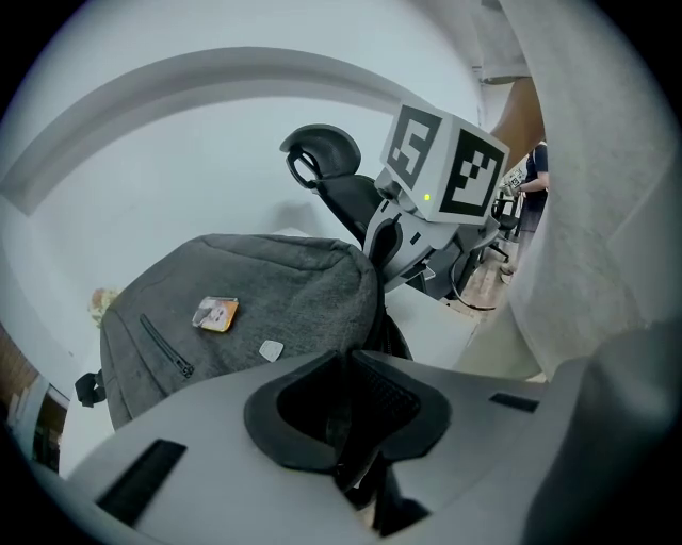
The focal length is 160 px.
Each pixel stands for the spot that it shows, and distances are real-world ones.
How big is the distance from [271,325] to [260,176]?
0.69 meters

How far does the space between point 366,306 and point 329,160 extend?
0.40 meters

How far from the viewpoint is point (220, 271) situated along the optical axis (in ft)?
0.62

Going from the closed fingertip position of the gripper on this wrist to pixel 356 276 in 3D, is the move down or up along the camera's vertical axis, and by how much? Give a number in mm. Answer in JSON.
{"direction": "up", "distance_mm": 49}

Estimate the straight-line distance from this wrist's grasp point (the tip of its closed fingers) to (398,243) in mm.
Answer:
107

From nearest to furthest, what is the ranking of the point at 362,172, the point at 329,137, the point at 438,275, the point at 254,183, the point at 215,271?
the point at 215,271 < the point at 329,137 < the point at 254,183 < the point at 438,275 < the point at 362,172

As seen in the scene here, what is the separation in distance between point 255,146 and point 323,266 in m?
0.70

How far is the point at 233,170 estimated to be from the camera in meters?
0.51

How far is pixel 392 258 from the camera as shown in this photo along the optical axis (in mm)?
162

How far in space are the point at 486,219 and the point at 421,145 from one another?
7.5cm

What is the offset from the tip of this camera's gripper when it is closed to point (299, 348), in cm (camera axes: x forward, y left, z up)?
(1.9, 4.5, -1.3)

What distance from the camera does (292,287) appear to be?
6.75 inches

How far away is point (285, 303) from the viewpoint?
0.517 ft

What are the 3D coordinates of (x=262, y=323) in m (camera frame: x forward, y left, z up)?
(0.147, 0.079, -0.051)

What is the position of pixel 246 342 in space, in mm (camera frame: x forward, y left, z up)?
(135, 93, -68)

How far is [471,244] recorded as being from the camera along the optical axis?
4.62 inches

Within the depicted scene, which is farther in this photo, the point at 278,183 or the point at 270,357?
the point at 278,183

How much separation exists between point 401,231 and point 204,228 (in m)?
0.73

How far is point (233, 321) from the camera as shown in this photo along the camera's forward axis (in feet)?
0.49

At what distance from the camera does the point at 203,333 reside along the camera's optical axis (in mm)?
138

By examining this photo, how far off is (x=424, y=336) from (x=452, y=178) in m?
0.15

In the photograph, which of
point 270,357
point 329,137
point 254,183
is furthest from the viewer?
point 254,183

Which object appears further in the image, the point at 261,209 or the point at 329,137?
the point at 261,209

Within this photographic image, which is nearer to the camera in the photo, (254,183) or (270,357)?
(270,357)

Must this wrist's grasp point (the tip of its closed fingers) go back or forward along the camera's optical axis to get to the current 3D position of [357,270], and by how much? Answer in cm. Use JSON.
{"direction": "forward", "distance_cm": 5.0}

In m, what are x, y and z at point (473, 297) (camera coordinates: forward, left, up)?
(1.048, -1.029, -0.200)

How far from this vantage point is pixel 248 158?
520mm
